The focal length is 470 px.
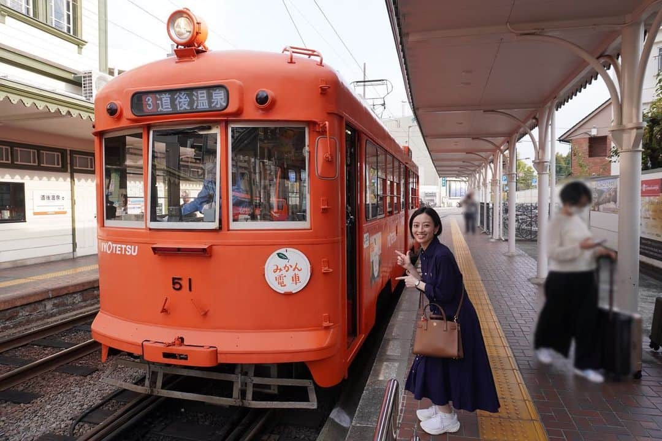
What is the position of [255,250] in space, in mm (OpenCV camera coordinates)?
(-579, 234, 3594)

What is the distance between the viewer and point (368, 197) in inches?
195

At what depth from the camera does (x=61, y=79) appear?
11883 mm

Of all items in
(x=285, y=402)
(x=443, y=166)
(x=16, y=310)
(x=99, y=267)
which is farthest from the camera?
(x=443, y=166)

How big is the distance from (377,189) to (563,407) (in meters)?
2.94

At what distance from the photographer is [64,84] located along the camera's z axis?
1195 cm

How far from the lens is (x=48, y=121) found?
987 cm

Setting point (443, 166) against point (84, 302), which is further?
point (443, 166)

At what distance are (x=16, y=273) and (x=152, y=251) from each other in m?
7.91

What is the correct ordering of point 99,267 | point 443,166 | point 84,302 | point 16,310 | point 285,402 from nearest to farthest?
point 285,402 → point 99,267 → point 16,310 → point 84,302 → point 443,166

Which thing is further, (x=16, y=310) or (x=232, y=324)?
(x=16, y=310)

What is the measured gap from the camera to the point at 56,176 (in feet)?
38.0

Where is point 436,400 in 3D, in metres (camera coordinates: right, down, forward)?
(0.73, 1.24, 3.22)

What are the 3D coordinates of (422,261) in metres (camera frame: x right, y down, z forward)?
(0.63, 0.29, 3.21)

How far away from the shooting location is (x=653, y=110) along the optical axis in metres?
8.75

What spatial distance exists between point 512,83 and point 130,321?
21.6 ft

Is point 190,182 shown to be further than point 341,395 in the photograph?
No

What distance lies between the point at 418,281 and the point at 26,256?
35.5 ft

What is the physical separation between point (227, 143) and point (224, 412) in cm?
244

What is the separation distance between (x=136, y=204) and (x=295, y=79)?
169 centimetres

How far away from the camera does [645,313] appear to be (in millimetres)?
6473

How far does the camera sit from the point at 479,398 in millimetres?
3191

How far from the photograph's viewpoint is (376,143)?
213 inches
